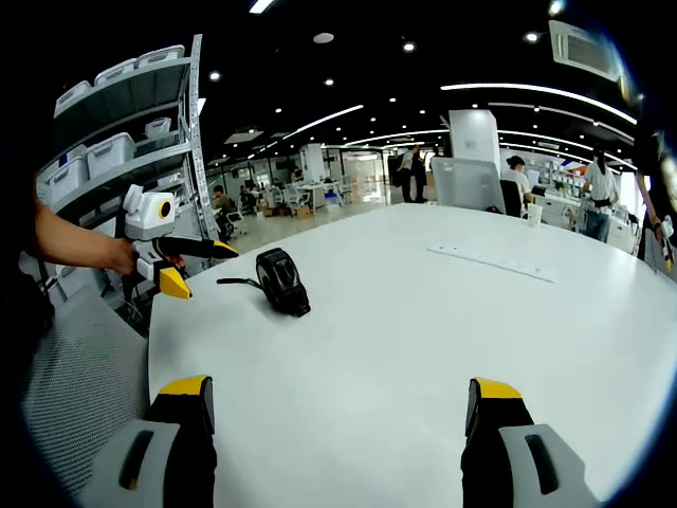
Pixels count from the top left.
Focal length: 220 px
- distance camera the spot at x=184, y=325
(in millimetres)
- It's 311 mm away.
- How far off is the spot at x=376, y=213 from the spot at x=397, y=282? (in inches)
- 23.9 in or so.
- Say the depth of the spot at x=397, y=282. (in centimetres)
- It's 36.5 cm away.
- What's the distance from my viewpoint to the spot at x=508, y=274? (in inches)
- Roughly 13.2 in.
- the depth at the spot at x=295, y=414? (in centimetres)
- 16.7 cm or so.
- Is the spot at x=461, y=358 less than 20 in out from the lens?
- yes
